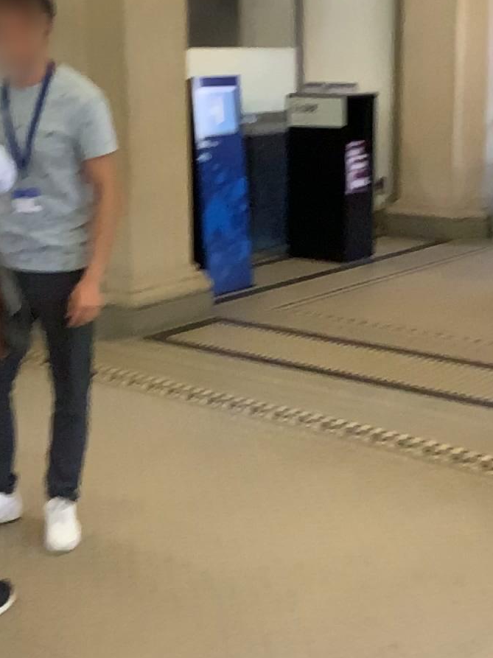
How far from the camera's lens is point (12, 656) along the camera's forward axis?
3.07 metres

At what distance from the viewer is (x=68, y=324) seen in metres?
3.60

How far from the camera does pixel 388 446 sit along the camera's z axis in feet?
15.1

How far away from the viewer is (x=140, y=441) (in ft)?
15.5

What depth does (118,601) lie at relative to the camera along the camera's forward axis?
3.38 meters

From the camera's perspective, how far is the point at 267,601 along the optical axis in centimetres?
338

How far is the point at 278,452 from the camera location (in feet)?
15.1

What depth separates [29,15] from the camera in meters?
3.37
